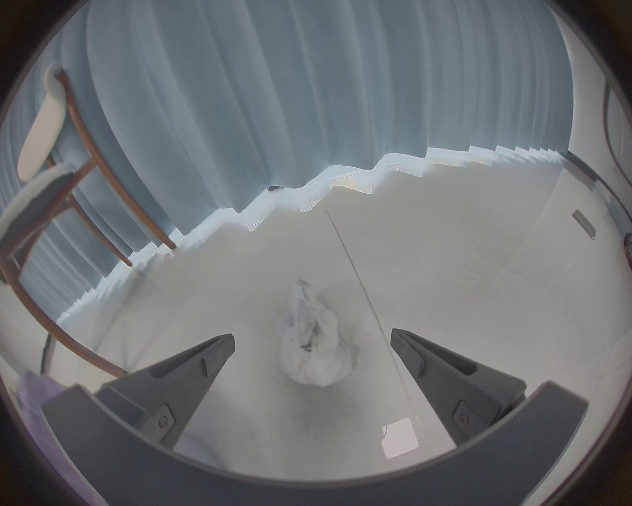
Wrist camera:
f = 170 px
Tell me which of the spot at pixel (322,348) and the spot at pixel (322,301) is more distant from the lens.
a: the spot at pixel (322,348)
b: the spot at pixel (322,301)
b
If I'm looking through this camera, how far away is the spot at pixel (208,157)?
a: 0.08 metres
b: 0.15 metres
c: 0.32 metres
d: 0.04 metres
c
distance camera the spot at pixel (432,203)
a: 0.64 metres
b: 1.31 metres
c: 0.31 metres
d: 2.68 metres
c
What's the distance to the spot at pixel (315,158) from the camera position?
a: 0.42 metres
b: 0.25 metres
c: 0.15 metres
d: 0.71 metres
a
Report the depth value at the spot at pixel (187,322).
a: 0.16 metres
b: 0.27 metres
b
